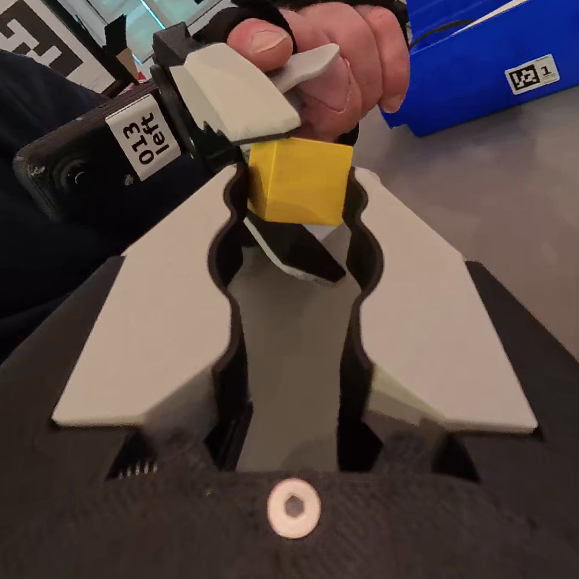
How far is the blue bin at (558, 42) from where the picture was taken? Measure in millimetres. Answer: About 342 mm
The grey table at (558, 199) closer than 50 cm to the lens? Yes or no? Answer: Yes
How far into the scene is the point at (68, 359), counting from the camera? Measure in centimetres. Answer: About 7.4 cm
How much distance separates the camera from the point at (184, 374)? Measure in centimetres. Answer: About 7.2 cm
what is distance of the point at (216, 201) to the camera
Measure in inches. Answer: About 4.3 in
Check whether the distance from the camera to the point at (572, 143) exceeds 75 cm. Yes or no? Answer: No
